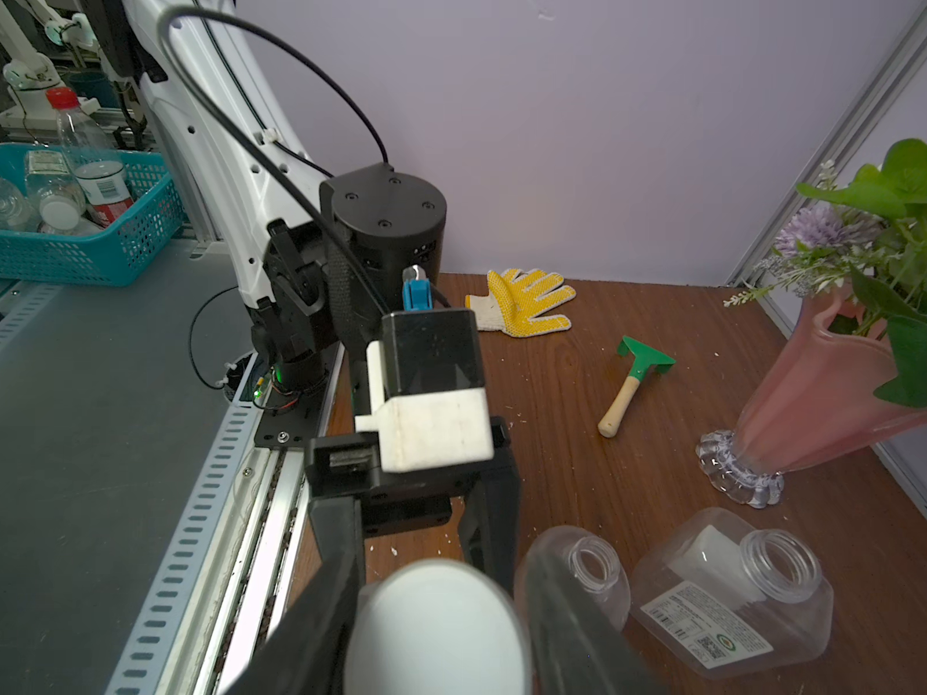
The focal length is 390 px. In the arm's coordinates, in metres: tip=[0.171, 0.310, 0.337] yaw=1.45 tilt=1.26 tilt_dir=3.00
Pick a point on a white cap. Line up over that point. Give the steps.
White cap: pixel (439, 638)
Where the gripper would land: (428, 572)
Error right in the picture ~ 0.001 m
Error up in the picture ~ -0.015 m
Picture right, in the arm's axes = (cos(yaw), sin(yaw)) = (cos(1.45), sin(1.45)) = (0.121, 0.993)
Picture up, in the arm's axes = (-sin(yaw), cos(yaw)) = (-0.993, 0.121)
Move = error right * picture right + error up * picture up = 0.001 * (0.121, 0.993) + (-0.015) * (-0.993, 0.121) = (0.015, -0.001) m
New position = tip + move = (0.171, 0.310) + (0.015, -0.001) = (0.186, 0.309) m
Distance to move = sqrt(0.015**2 + (-0.001)**2) = 0.015 m
Already lined up (within 0.02 m)? 0.015 < 0.02, so yes
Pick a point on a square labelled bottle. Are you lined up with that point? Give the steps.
Square labelled bottle: pixel (729, 589)
Where the gripper would land: (428, 572)
Error right in the picture ~ 0.226 m
Error up in the picture ~ 0.055 m (measured parallel to the ground, though from here the point appears below the landing spot)
Picture right, in the arm's axes = (cos(yaw), sin(yaw)) = (cos(1.45), sin(1.45)) = (0.121, 0.993)
Picture up, in the arm's axes = (-sin(yaw), cos(yaw)) = (-0.993, 0.121)
Move = error right * picture right + error up * picture up = 0.226 * (0.121, 0.993) + 0.055 * (-0.993, 0.121) = (-0.027, 0.231) m
New position = tip + move = (0.171, 0.310) + (-0.027, 0.231) = (0.144, 0.541) m
Distance to move = sqrt((-0.027)**2 + 0.231**2) = 0.233 m
Lined up (within 0.02 m)? 0.233 >= 0.02, so no
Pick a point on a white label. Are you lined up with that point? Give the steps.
White label: pixel (698, 621)
Where the gripper would land: (428, 572)
Error right in the picture ~ 0.234 m
Error up in the picture ~ 0.051 m (measured parallel to the ground, though from here the point appears below the landing spot)
Picture right, in the arm's axes = (cos(yaw), sin(yaw)) = (cos(1.45), sin(1.45)) = (0.121, 0.993)
Picture up, in the arm's axes = (-sin(yaw), cos(yaw)) = (-0.993, 0.121)
Move = error right * picture right + error up * picture up = 0.234 * (0.121, 0.993) + 0.051 * (-0.993, 0.121) = (-0.022, 0.239) m
New position = tip + move = (0.171, 0.310) + (-0.022, 0.239) = (0.149, 0.549) m
Distance to move = sqrt((-0.022)**2 + 0.239**2) = 0.240 m
Lined up (within 0.02 m)? 0.240 >= 0.02, so no
